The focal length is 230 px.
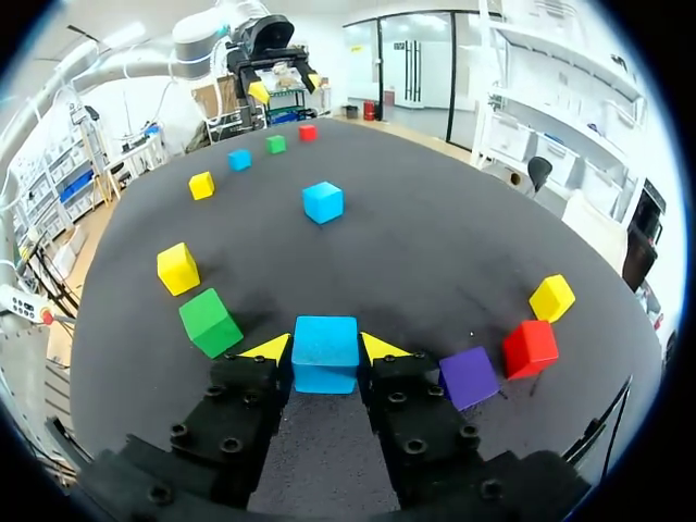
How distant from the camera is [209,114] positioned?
287.1 centimetres

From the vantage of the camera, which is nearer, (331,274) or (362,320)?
(362,320)

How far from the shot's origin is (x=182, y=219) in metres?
0.264

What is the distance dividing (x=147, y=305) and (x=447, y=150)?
3.445 metres

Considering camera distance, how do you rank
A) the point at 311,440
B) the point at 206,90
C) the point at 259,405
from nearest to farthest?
the point at 259,405
the point at 311,440
the point at 206,90

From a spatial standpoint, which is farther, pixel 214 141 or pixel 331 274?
pixel 214 141

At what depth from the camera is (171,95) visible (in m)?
2.408

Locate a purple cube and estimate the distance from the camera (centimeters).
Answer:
(470, 376), 8.7 centimeters

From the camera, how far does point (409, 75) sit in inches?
115.32

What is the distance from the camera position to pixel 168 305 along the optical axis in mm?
162

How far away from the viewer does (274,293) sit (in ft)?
0.567

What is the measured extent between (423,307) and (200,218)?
274 mm

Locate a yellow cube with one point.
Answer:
[554, 297]

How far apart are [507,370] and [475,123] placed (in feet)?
11.937

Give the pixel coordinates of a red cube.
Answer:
[530, 348]

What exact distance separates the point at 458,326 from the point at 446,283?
0.041 meters

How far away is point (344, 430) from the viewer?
9.9 centimetres

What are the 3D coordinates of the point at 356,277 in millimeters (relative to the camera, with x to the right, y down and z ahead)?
(19, 20, 181)

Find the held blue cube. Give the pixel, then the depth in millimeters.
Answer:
(324, 338), 98 millimeters

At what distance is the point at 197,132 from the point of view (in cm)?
303.0

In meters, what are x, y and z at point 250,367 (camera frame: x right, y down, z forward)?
(-0.029, 0.041, 0.072)
